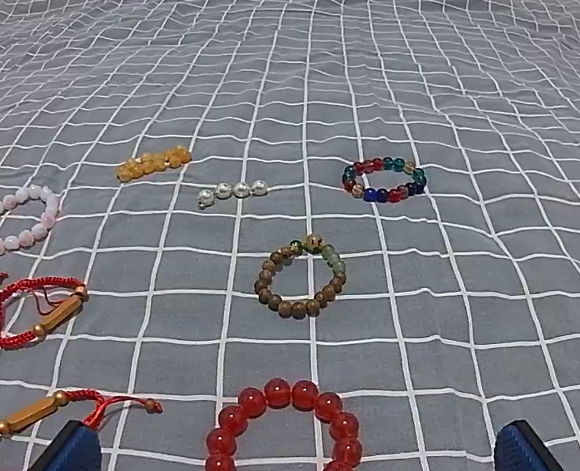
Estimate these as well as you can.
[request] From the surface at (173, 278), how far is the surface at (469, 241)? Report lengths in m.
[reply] 0.209 metres
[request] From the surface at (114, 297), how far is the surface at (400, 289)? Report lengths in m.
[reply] 0.181 metres
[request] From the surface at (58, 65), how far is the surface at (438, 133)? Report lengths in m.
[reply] 0.547 metres
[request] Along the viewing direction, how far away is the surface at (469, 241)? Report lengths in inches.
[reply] 13.3 inches
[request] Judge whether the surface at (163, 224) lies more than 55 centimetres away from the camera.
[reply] no
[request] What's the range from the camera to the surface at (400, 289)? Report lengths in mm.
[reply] 301 millimetres
